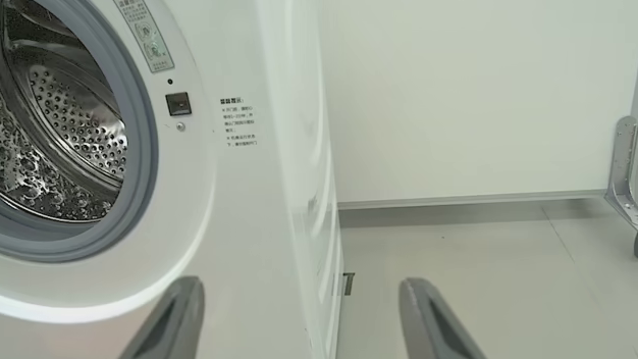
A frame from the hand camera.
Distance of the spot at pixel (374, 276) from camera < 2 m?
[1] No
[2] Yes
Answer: [2] Yes
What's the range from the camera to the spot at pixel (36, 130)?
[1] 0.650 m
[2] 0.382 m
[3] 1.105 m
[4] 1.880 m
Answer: [1] 0.650 m
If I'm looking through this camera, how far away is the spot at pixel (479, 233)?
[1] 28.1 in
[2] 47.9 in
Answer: [2] 47.9 in
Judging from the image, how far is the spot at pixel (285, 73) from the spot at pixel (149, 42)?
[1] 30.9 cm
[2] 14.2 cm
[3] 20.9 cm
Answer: [2] 14.2 cm
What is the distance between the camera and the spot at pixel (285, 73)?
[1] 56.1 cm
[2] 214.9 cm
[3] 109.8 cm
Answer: [1] 56.1 cm
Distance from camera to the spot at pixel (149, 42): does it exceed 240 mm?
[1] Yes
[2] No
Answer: [1] Yes
